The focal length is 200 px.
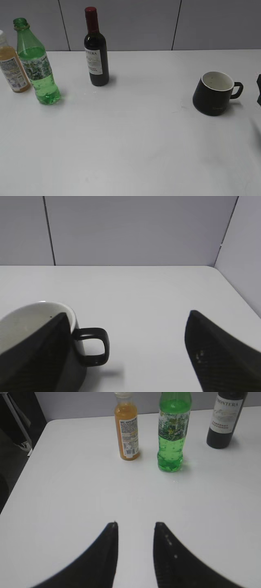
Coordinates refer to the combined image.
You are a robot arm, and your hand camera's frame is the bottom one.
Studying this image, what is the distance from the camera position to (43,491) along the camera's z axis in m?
0.457

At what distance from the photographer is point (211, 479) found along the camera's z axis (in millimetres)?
448

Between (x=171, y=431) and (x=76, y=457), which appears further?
(x=76, y=457)

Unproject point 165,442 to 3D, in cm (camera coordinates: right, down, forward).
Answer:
(6.8, -8.6, 40.9)

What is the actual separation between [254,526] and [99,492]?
310mm

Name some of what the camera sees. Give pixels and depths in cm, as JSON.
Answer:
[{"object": "orange-drink bottle", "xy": [127, 430], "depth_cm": 44.8}, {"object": "white table", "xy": [74, 494], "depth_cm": 44.7}]

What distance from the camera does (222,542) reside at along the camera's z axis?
34.9 cm

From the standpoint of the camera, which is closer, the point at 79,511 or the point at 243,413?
the point at 79,511

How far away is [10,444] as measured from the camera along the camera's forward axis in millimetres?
1786

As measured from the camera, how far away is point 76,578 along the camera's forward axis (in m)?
0.065

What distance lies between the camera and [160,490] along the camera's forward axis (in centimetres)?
43.9

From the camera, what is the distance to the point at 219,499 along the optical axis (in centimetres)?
41.0

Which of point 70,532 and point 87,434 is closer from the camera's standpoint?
point 70,532

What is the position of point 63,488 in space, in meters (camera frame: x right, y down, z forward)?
(-0.157, 0.011, 0.460)

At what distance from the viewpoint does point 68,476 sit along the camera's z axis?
48.6 centimetres

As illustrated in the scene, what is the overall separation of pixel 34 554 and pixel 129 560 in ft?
0.556

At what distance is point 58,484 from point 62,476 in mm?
24

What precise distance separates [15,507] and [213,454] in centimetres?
47.5
